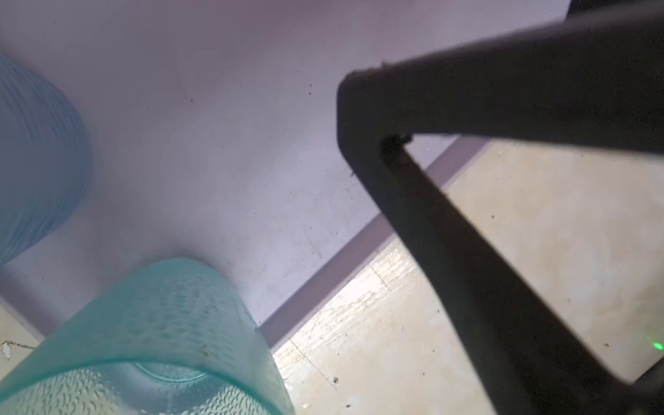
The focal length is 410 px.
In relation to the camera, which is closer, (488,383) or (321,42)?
(488,383)

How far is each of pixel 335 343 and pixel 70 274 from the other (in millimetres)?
128

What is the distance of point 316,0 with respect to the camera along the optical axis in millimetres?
182

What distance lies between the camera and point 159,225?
17.4 cm

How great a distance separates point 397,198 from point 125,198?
138 mm

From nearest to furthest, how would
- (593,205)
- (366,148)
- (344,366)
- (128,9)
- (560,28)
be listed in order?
(560,28), (366,148), (128,9), (344,366), (593,205)

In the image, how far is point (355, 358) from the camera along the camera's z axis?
0.696 ft

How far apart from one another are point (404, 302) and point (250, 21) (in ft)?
0.475

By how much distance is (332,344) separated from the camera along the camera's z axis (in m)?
0.208

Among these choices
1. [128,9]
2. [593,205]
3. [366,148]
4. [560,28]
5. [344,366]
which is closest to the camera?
[560,28]

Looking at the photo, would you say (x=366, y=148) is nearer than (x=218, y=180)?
Yes

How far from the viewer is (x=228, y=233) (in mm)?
183

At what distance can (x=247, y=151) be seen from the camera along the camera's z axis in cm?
18.1

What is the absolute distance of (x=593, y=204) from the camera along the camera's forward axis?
23.8cm

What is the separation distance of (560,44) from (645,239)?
0.253 metres

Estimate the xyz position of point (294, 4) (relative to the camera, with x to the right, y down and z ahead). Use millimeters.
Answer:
(-17, -81, 179)

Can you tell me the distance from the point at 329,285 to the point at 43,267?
12.6 cm

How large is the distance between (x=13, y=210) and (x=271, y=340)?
4.92 inches

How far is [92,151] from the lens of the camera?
0.163 metres

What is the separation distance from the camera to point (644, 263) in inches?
9.94

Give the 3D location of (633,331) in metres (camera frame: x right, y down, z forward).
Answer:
(0.170, 0.068, 0.257)

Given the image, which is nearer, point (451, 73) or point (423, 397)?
point (451, 73)

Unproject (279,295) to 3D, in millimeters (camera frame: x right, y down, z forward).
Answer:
(-26, 39, 193)
